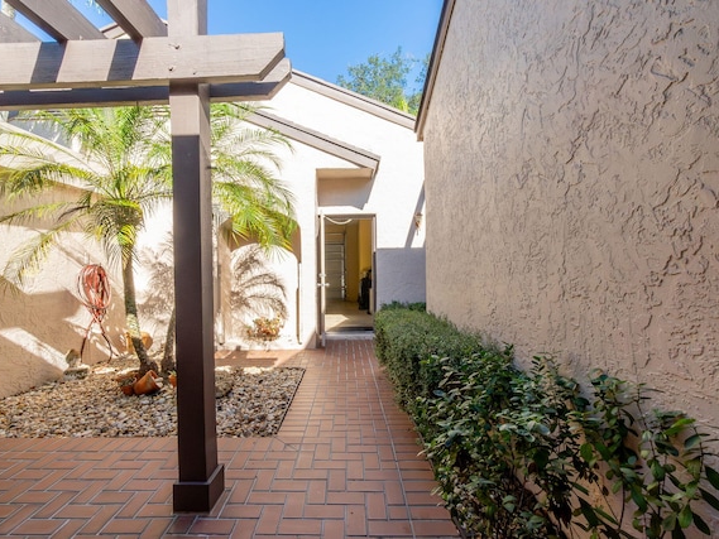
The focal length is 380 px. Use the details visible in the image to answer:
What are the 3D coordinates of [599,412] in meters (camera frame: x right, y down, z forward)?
(1.11, 0.66, 1.79)

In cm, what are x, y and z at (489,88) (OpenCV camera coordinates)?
(119, -166, 351)

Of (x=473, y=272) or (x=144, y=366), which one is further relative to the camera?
(x=144, y=366)

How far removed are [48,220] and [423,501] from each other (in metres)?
6.40

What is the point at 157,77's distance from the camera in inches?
100.0

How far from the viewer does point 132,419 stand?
428 cm

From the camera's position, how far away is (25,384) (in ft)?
16.9

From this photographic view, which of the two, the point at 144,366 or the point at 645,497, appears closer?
the point at 645,497

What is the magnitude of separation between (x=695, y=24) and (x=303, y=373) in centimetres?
573

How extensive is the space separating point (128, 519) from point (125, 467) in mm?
791

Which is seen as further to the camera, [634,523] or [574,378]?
[574,378]

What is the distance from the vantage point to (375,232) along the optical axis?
8623 millimetres

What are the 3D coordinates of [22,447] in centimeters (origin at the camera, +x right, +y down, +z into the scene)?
(-335, 177, 360)

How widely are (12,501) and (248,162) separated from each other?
4.68 m

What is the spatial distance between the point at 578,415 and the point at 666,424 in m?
0.31

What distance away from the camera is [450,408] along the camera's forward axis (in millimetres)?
2293

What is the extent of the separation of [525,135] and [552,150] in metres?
0.45

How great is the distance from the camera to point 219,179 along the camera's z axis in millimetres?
5842

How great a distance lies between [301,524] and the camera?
255 centimetres

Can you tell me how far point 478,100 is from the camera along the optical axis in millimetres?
3816

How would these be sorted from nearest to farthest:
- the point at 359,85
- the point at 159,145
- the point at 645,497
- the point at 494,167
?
the point at 645,497 → the point at 494,167 → the point at 159,145 → the point at 359,85

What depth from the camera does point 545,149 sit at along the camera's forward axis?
8.30ft

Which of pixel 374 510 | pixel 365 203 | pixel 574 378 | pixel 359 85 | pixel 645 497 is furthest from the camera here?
pixel 359 85
